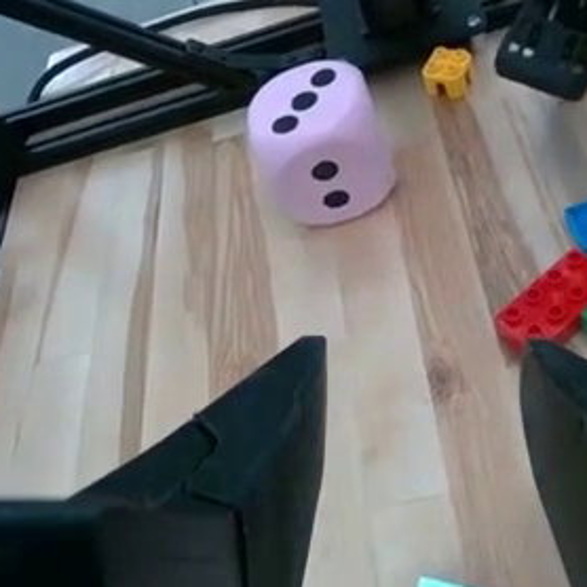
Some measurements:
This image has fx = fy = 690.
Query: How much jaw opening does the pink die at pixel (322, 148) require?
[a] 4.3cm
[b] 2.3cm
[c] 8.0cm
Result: c
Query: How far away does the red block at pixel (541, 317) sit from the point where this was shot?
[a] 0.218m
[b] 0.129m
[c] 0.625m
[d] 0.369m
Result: d
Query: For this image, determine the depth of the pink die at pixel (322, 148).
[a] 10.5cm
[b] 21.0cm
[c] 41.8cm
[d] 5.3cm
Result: c
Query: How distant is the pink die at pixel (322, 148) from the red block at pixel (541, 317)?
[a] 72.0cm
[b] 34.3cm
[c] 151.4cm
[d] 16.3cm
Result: d
